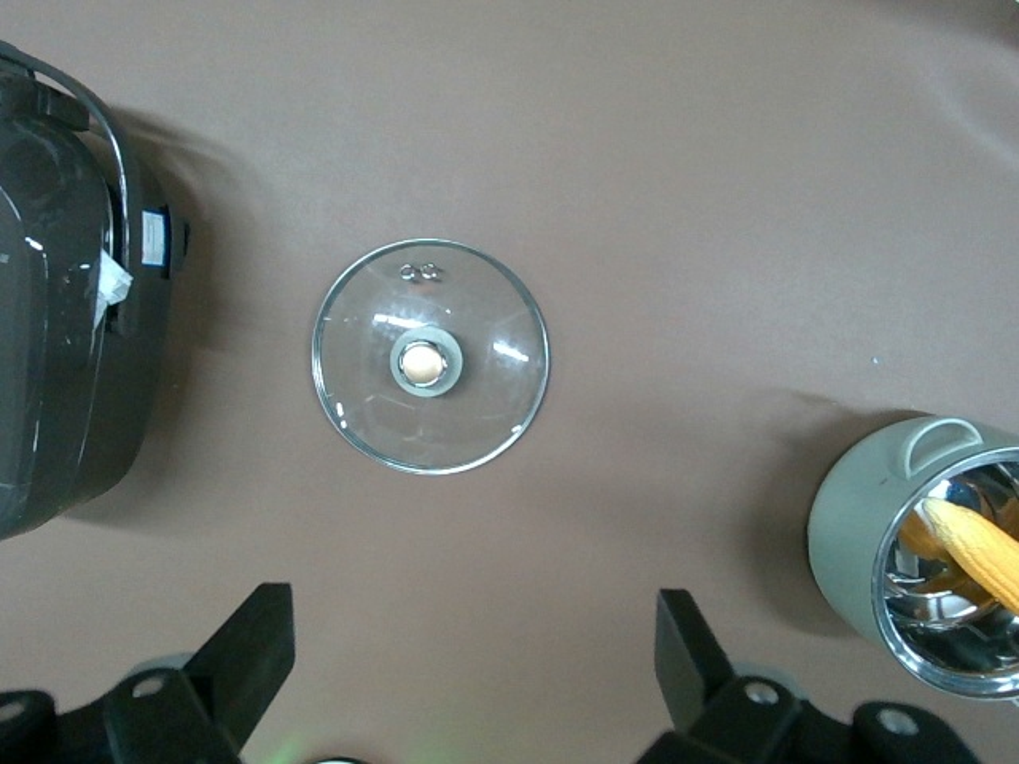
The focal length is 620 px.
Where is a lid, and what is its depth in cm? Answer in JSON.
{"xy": [430, 343], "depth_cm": 58.8}
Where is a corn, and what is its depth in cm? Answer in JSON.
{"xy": [978, 545], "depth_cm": 56.3}
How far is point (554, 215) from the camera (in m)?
0.618
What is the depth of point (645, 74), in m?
0.600
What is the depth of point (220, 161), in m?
0.601
